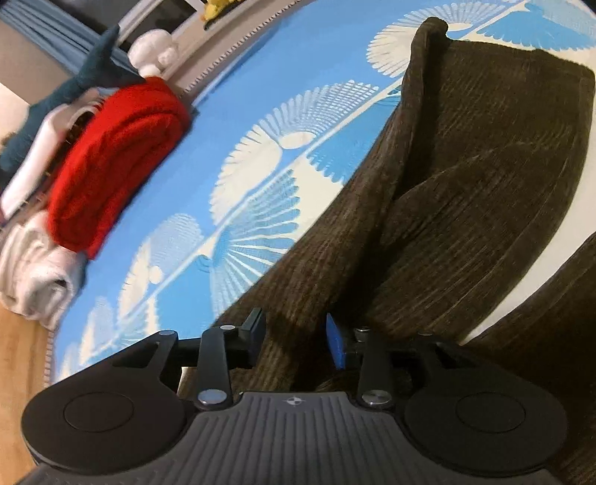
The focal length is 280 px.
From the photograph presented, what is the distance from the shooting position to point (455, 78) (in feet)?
0.689

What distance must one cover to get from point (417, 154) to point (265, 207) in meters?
0.183

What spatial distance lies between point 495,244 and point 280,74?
20.30 inches

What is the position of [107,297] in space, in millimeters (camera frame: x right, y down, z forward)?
(-451, 112, 552)

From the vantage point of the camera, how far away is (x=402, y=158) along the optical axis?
0.190 metres

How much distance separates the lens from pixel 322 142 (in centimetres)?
31.0

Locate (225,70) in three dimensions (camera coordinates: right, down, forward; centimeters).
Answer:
(-22.7, -58.7, 75.1)

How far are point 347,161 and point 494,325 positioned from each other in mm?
208

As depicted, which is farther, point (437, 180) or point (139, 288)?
point (139, 288)

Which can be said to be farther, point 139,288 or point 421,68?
point 139,288

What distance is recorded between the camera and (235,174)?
39.9 cm

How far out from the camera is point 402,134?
0.650ft

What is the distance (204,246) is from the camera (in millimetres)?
368

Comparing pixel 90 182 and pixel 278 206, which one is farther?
pixel 90 182

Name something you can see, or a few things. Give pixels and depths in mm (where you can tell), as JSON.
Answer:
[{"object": "pant legs", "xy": [465, 178], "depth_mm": 163}, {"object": "plush shark", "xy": [85, 74]}, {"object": "red knitted blanket", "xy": [112, 157], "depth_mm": 595}]

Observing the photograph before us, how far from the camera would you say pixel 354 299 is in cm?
17.7

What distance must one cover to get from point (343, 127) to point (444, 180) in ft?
0.556

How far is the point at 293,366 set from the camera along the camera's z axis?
0.469ft
